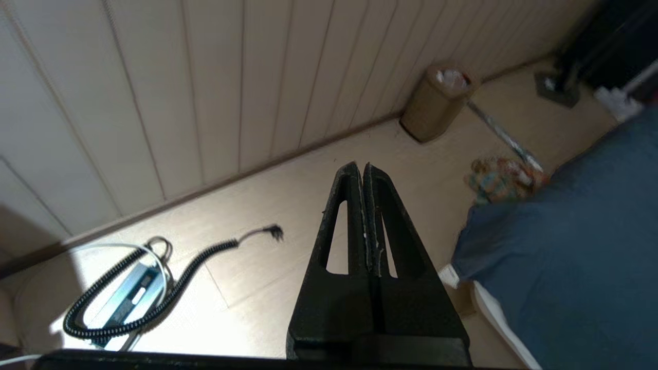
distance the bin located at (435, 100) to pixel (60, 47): 4 ft
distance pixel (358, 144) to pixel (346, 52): 2 ft
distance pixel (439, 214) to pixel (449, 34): 2 ft
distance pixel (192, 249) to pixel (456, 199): 3 ft
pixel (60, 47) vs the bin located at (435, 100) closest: Pixel (60, 47)
